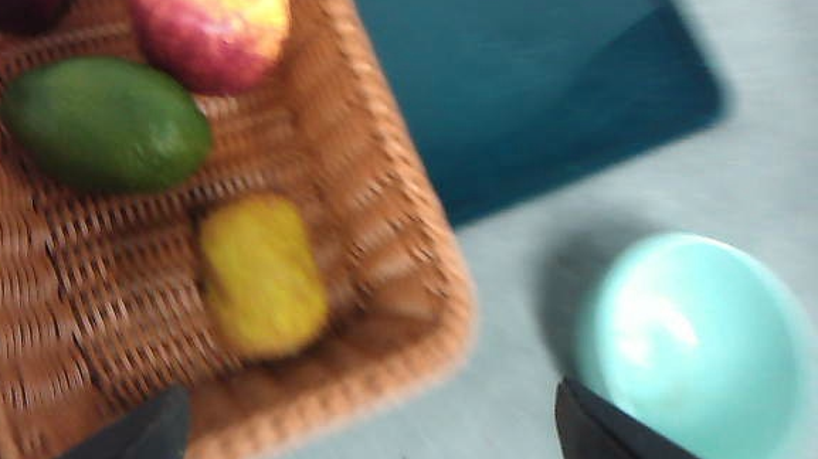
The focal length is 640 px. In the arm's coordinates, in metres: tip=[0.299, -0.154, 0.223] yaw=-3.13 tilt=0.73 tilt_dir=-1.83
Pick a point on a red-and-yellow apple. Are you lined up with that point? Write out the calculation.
Red-and-yellow apple: at (210, 4)
Going straight down, the gripper lands at: (298, 438)
Offset right in the image ≈ -0.046 m
Offset up in the image ≈ 0.171 m
Image right, in the arm's axes = (cos(yaw), sin(yaw)) = (cos(-3.13), sin(-3.13)) = (-1.000, -0.012)
Image up, in the arm's axes = (-sin(yaw), cos(yaw)) = (0.012, -1.000)
Move = offset right × image right + offset up × image up = -0.046 × (-1.000, -0.012) + 0.171 × (0.012, -1.000) = (0.048, -0.170) m
New position = tip + move = (0.299, -0.154) + (0.048, -0.170) = (0.347, -0.324) m
Distance to move = √(0.048² + (-0.170)²) = 0.177 m
Lined up (within 0.02 m)? 0.177 ≥ 0.02, so no
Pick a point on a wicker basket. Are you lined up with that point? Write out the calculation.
Wicker basket: at (393, 346)
Going straight down, the gripper lands at: (298, 438)
Offset right in the image ≈ 0.040 m
Offset up in the image ≈ 0.038 m
Image right, in the arm's axes = (cos(yaw), sin(yaw)) = (cos(-3.13), sin(-3.13)) = (-1.000, -0.012)
Image up, in the arm's axes = (-sin(yaw), cos(yaw)) = (0.012, -1.000)
Move = offset right × image right + offset up × image up = 0.040 × (-1.000, -0.012) + 0.038 × (0.012, -1.000) = (-0.040, -0.038) m
New position = tip + move = (0.299, -0.154) + (-0.040, -0.038) = (0.259, -0.192) m
Distance to move = √((-0.040)² + (-0.038)²) = 0.055 m
Lined up (within 0.02 m)? 0.055 ≥ 0.02, so no
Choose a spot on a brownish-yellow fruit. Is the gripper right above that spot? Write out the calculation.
Brownish-yellow fruit: at (262, 276)
Going straight down, the gripper lands at: (298, 438)
Offset right in the image ≈ -0.016 m
Offset up in the image ≈ 0.065 m
Image right, in the arm's axes = (cos(yaw), sin(yaw)) = (cos(-3.13), sin(-3.13)) = (-1.000, -0.012)
Image up, in the arm's axes = (-sin(yaw), cos(yaw)) = (0.012, -1.000)
Move = offset right × image right + offset up × image up = -0.016 × (-1.000, -0.012) + 0.065 × (0.012, -1.000) = (0.017, -0.065) m
New position = tip + move = (0.299, -0.154) + (0.017, -0.065) = (0.316, -0.219) m
Distance to move = √(0.017² + (-0.065)²) = 0.067 m
Lined up (within 0.02 m)? 0.067 ≥ 0.02, so no
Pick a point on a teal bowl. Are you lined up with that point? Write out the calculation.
Teal bowl: at (705, 352)
Going straight down, the gripper lands at: (298, 438)
Offset right in the image ≈ 0.244 m
Offset up in the image ≈ 0.054 m
Image right, in the arm's axes = (cos(yaw), sin(yaw)) = (cos(-3.13), sin(-3.13)) = (-1.000, -0.012)
Image up, in the arm's axes = (-sin(yaw), cos(yaw)) = (0.012, -1.000)
Move = offset right × image right + offset up × image up = 0.244 × (-1.000, -0.012) + 0.054 × (0.012, -1.000) = (-0.243, -0.057) m
New position = tip + move = (0.299, -0.154) + (-0.243, -0.057) = (0.056, -0.211) m
Distance to move = √((-0.243)² + (-0.057)²) = 0.250 m
Lined up (within 0.02 m)? 0.250 ≥ 0.02, so no
